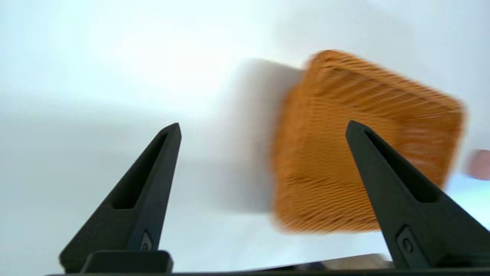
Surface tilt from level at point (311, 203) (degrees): 69
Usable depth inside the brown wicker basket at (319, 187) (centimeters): 8.1
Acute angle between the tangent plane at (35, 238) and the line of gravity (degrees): 90
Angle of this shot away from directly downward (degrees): 24
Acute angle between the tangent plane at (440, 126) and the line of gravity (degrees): 6
